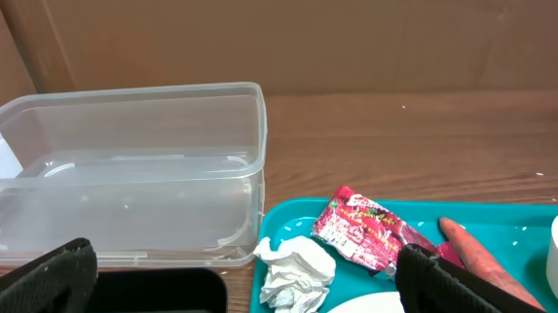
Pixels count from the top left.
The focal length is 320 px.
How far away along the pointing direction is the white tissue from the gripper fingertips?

about 109 millimetres

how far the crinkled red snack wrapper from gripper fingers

about 226 millimetres

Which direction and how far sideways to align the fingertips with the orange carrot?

187 millimetres right

